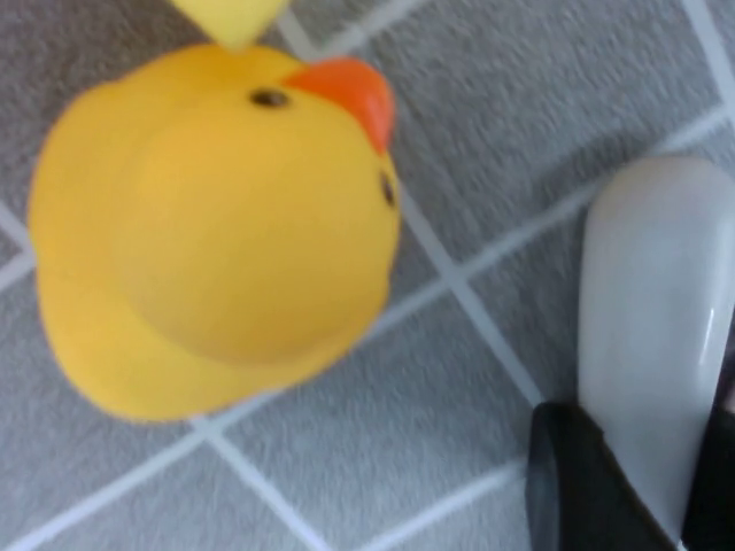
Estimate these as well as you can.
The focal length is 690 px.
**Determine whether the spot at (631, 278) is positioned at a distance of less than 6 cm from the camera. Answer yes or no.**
no

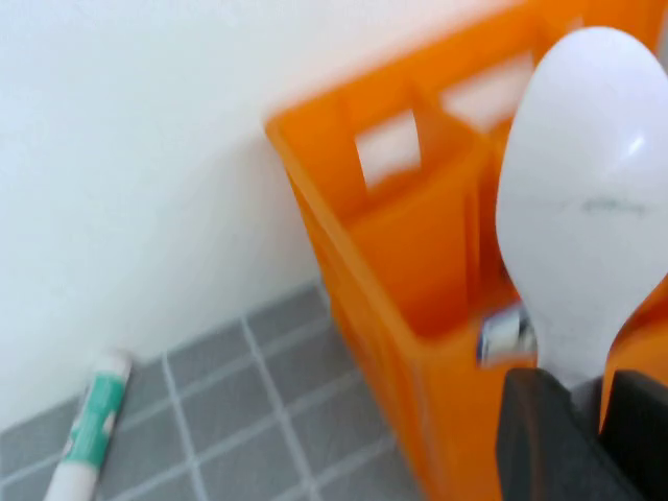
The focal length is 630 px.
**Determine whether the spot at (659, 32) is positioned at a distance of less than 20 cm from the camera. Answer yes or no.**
no

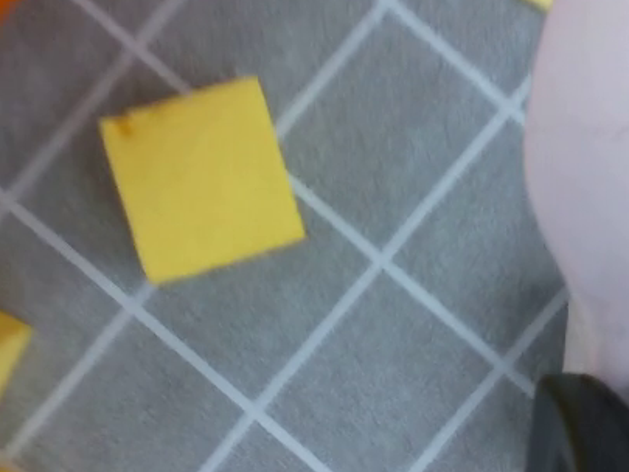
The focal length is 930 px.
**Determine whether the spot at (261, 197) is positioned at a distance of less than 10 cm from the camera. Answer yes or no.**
no

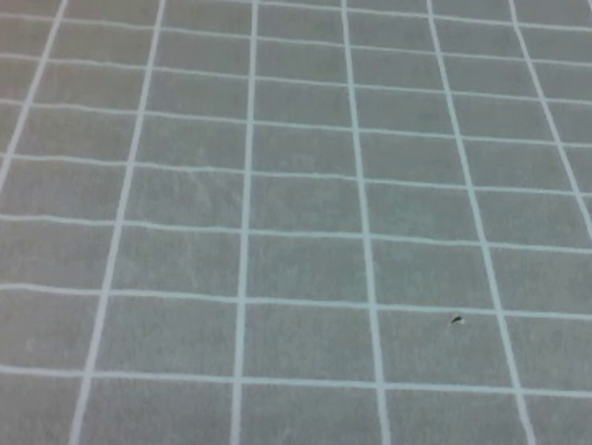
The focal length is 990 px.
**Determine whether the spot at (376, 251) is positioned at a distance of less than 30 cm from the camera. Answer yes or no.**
no

